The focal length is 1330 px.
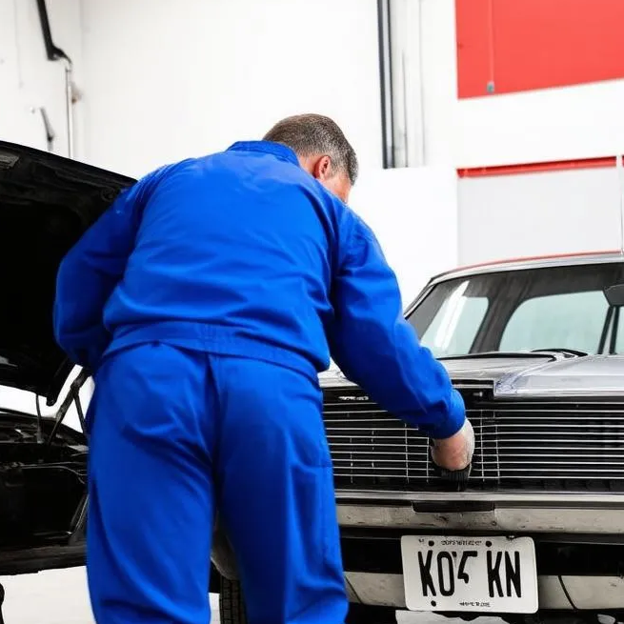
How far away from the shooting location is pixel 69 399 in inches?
148

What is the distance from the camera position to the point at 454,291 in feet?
15.9

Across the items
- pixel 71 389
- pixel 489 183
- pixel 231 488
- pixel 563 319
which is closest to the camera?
pixel 231 488

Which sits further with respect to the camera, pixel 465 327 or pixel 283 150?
pixel 465 327

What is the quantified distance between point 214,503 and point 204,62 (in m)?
9.19

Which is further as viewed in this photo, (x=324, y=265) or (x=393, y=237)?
(x=393, y=237)

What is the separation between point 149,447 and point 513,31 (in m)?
7.73

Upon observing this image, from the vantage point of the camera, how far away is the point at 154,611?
2.62 meters

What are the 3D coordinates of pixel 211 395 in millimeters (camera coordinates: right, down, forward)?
(-202, 169, 2670)

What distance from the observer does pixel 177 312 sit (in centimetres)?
270

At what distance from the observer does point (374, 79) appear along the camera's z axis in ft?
34.5

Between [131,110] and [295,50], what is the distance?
6.27 ft

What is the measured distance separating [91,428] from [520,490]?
127cm

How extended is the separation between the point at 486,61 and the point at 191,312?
7653 mm

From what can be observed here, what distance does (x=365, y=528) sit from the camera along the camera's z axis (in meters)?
3.67

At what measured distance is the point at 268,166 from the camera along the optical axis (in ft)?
9.69

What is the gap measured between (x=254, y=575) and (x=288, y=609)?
0.10 m

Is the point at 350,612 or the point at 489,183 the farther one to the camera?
the point at 489,183

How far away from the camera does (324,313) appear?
2919mm

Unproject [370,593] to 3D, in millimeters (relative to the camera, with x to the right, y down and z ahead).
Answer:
(162, 784, 3662)

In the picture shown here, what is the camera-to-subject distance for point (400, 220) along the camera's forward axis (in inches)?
394

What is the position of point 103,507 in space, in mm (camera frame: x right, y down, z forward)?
(-427, 399, 2697)

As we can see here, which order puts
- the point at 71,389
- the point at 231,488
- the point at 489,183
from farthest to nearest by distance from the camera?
1. the point at 489,183
2. the point at 71,389
3. the point at 231,488
